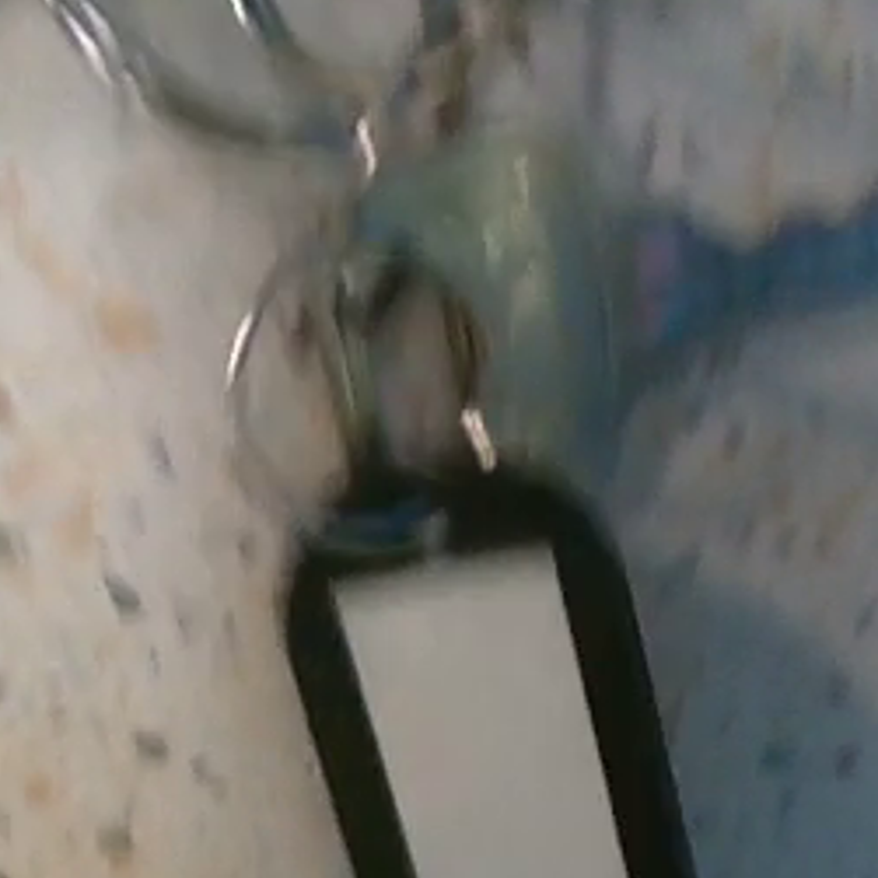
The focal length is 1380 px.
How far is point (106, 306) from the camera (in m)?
0.08
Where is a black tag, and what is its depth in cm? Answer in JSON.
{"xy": [470, 655], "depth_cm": 8.4}
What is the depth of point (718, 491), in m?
0.10
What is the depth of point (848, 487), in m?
0.10
